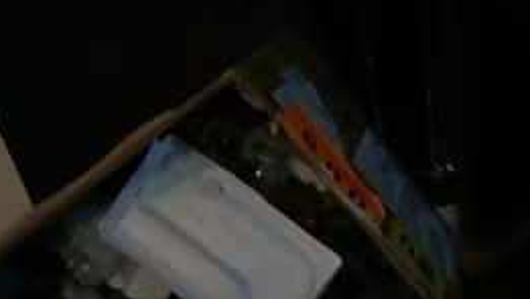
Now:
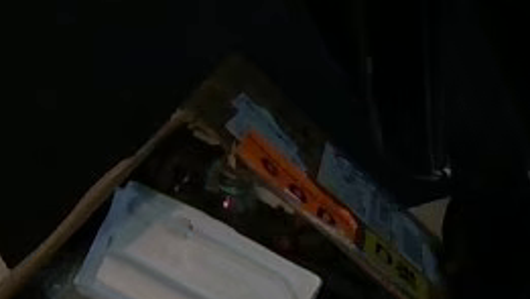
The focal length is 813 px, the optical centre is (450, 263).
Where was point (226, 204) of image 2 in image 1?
[259, 173]
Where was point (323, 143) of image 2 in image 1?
[363, 128]
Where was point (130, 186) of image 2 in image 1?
[168, 139]
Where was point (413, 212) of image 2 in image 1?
[439, 212]
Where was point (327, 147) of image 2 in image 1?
[367, 133]
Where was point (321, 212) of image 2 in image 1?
[353, 194]
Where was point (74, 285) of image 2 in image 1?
[97, 230]
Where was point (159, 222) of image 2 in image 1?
[190, 180]
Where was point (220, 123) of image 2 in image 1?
[268, 89]
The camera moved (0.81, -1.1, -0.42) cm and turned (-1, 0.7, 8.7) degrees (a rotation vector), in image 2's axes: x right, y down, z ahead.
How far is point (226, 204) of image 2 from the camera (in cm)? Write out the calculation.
Match in image 1: (259, 173)
Lens distortion: small
Corrected for the turn = (259, 173) rotated by (1, -0.7, -8.7) degrees = (236, 189)
Shift in y = 189 − 204 = -15 px
Pixels from centre = 189 − 263 = -74 px
Depth = (focal length × move down − pixels from centre × move ahead) ÷ shift = (813 × (-1.1) − (-74) × (-0.42)) ÷ (-15) = (-894.3 − 31.08) ÷ (-15) = -925.38 ÷ (-15) = 61.7 cm
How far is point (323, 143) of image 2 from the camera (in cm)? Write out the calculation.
Match in image 1: (363, 128)
Lens distortion: small
Corrected for the turn = (363, 128) rotated by (1, -0.7, -8.7) degrees = (332, 129)
Shift in y = 129 − 143 = -14 px
Pixels from centre = 129 − 263 = -134 px
Depth = (focal length × move down − pixels from centre × move ahead) ÷ shift = (813 × (-1.1) − (-134) × (-0.42)) ÷ (-14) = (-894.3 − 56.28) ÷ (-14) = -950.58 ÷ (-14) = 67.9 cm
